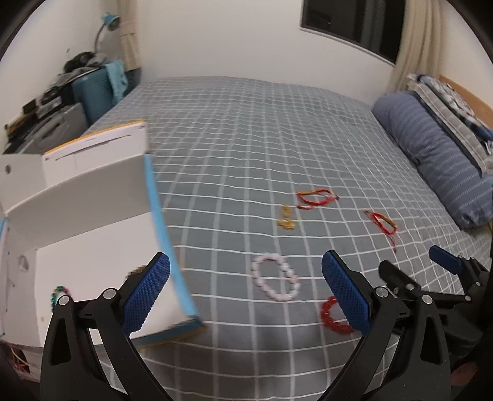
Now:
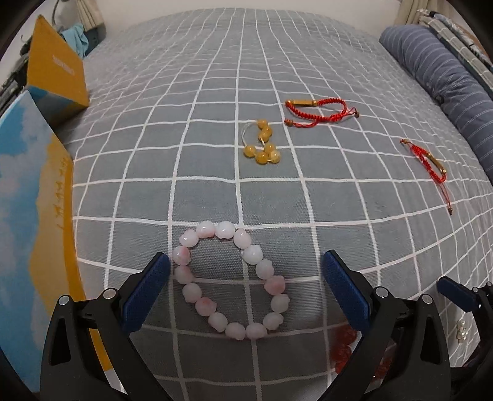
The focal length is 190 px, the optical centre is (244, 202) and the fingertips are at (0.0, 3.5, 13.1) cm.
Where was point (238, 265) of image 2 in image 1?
[279, 271]
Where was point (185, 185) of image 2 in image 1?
[252, 236]
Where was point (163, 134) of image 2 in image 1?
[233, 206]
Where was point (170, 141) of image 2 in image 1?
[238, 212]
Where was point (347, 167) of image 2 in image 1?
[326, 231]
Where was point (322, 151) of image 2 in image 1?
[315, 223]
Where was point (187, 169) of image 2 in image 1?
[251, 229]
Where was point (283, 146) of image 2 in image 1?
[295, 220]
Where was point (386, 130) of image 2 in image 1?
[356, 205]
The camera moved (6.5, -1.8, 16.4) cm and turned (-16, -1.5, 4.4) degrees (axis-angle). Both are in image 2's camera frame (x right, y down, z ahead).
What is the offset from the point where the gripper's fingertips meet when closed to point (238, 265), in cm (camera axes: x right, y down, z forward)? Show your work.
In image 1: (279, 271)
Lens distortion: too large to triangulate
Depth by eye ≈ 11.2 cm
Right of the camera = (x - centre x) · depth / focal length = (238 - 244) · 11.2 / 190 = -0.4 cm
Down from the camera = (y - centre y) · depth / focal length = (265 - 202) · 11.2 / 190 = 3.7 cm
From the fingertips = (right, down, depth) - fingertips = (-0.4, 3.7, 11.2) - (0.0, 3.5, 13.1) = (-0.4, 0.2, -1.9) cm
Between the fingers? yes
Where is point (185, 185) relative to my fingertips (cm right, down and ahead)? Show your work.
In image 1: (252, 236)
Lens distortion: small
Without the rotation = (252, 236) rotated by (16, 1.5, -4.4) degrees = (257, 182)
Shift in x = 257 - 185 = 72 px
Pixels from centre = 257 - 244 = 13 px
Depth = (focal length · move right - pixels from centre · move ahead) / shift = (190 · 6.5 - 13 · 16.4) / 72 = (1235 - 213.2) / 72 = 1021.8 / 72 = 14.2 cm
Right of the camera ≈ -4.7 cm
Down from the camera ≈ -1.3 cm
From the fingertips = (right, down, depth) - fingertips = (-4.7, -1.3, 14.2) - (0.0, 3.5, 13.1) = (-4.7, -4.8, 1.1) cm
Between the fingers? no
